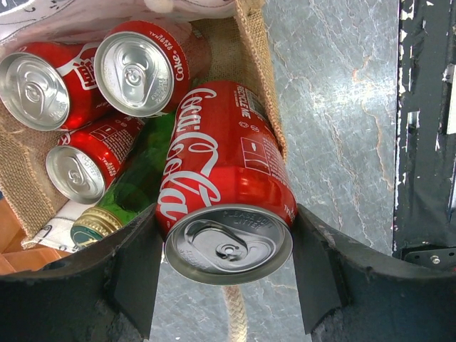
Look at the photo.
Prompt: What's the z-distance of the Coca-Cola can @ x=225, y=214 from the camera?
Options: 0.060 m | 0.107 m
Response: 0.107 m

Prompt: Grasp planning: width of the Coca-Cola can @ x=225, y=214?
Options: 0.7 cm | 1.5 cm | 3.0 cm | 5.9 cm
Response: 5.9 cm

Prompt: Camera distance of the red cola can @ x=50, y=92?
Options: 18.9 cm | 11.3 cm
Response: 18.9 cm

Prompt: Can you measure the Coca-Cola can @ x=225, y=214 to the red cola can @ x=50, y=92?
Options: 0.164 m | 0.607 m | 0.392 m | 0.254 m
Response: 0.164 m

